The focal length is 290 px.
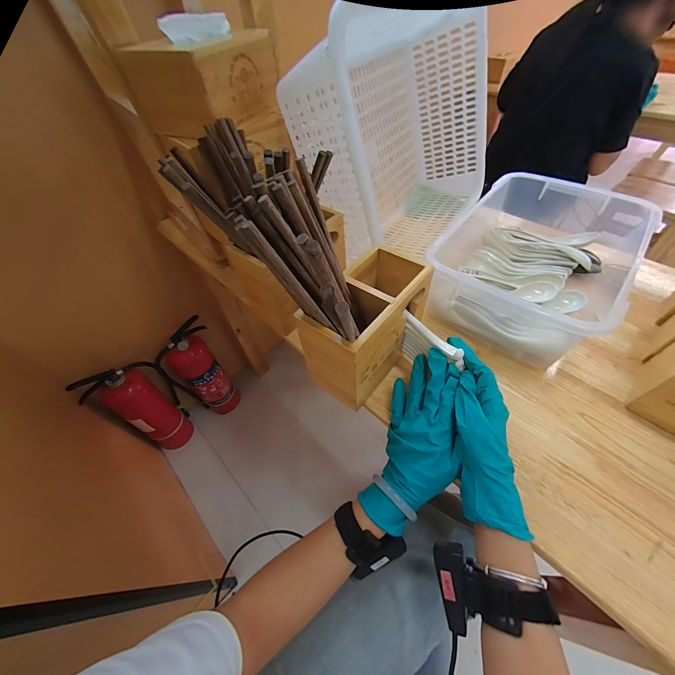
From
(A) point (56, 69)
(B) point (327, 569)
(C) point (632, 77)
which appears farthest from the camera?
(C) point (632, 77)

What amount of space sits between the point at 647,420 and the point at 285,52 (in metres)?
0.77

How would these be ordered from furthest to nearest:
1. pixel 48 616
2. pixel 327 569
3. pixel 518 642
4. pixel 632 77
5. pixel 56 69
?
pixel 632 77
pixel 56 69
pixel 48 616
pixel 327 569
pixel 518 642

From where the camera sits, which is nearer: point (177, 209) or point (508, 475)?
point (508, 475)

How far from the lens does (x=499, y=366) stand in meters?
0.44

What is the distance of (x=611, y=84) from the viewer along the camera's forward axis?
2.794 feet

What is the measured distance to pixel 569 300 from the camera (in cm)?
45.3

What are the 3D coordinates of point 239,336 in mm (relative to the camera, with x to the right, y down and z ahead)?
(-364, -2, 1070)

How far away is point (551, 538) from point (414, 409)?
0.608 feet

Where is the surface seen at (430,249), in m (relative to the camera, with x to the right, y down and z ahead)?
(0.136, -0.129, 0.423)

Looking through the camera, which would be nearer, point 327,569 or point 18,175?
point 327,569

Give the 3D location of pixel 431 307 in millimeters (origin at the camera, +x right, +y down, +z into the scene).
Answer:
(161, -51, 494)

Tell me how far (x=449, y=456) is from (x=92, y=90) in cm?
97.9

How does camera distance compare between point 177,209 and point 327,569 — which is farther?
point 177,209

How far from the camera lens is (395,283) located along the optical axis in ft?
1.29

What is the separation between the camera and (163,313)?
1.04m

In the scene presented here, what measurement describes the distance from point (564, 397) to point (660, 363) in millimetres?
150

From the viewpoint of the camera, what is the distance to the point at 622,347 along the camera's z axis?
436 mm

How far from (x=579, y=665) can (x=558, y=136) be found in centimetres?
154.9

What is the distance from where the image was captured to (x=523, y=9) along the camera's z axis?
4.259ft

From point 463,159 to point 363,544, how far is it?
2.638 ft

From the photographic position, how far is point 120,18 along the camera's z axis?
35.6 centimetres

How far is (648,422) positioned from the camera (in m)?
0.37
